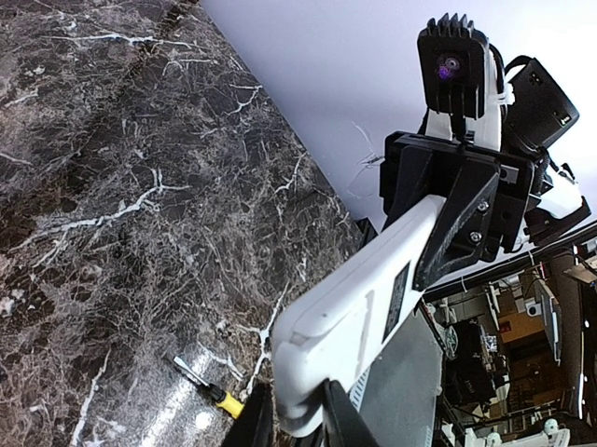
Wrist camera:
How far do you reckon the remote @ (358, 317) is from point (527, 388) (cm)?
My estimate is 512.6 centimetres.
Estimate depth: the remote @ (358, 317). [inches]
Roughly 3.8 inches from the viewpoint.
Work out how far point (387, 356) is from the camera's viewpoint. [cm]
Estimated at 60.7 centimetres.
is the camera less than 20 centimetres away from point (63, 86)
No.
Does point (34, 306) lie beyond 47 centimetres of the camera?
No.
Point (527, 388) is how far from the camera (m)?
3.247 metres or so.
